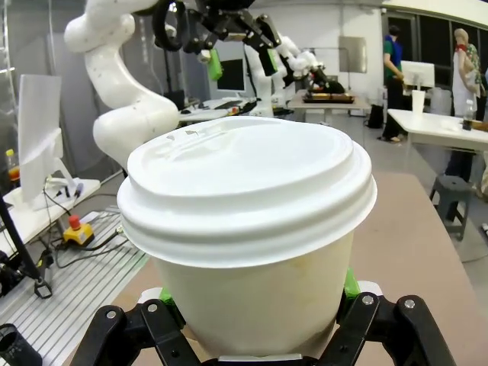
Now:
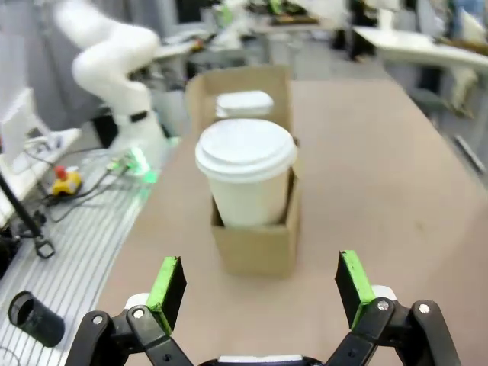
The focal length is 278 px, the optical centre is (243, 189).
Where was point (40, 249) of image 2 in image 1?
[38, 289]
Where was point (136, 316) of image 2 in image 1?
on the gripper
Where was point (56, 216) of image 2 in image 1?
[61, 261]
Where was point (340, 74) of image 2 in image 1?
[372, 153]
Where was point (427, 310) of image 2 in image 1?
on the gripper
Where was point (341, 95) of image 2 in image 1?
hidden
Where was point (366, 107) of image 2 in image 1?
[378, 203]
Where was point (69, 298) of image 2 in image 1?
[54, 341]
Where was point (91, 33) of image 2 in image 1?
[116, 95]
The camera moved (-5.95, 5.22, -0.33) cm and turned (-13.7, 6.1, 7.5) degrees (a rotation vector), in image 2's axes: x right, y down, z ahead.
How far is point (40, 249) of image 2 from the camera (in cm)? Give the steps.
Same point in image 1: (38, 289)
Lens distortion: too large to triangulate
Depth ≈ 56.7 cm
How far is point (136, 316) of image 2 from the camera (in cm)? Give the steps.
Same point in image 1: it moves with the camera, so can't triangulate
Depth ≈ 9.0 cm
